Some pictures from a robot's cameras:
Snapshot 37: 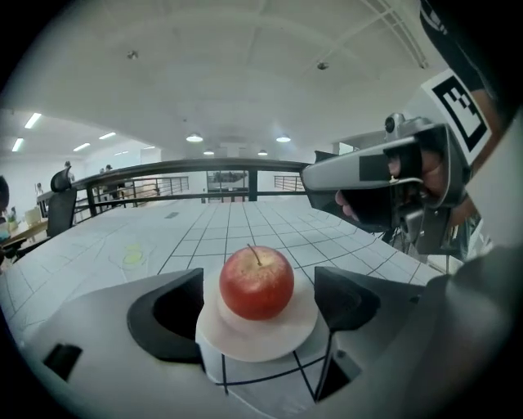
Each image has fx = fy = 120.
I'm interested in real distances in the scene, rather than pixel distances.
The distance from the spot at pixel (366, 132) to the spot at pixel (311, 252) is 379.1 cm.
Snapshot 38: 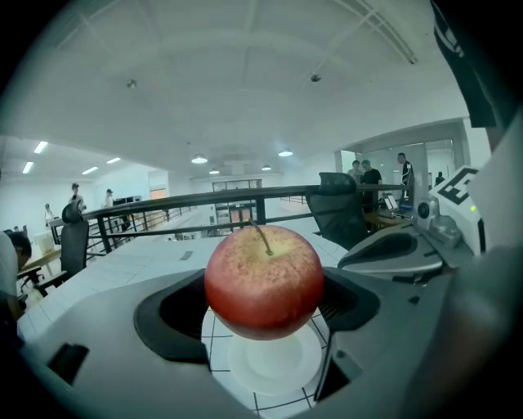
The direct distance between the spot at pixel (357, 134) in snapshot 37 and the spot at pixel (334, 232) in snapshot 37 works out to 378.0 cm.
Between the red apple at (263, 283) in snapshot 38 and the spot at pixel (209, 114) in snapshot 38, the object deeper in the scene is the spot at pixel (209, 114) in snapshot 38.
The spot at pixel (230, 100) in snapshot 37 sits 297.1 cm from the camera.
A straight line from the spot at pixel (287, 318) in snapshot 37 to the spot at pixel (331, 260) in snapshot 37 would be 15.7 cm long.
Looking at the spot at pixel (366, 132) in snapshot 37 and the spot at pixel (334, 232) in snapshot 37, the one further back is the spot at pixel (366, 132) in snapshot 37.
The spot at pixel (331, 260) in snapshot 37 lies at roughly 21.8 cm from the camera.
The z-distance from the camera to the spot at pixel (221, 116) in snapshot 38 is 308.9 cm.
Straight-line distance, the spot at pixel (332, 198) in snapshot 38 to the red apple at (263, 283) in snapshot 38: 95.1 cm.
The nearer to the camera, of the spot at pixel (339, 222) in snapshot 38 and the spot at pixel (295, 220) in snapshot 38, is the spot at pixel (339, 222) in snapshot 38.
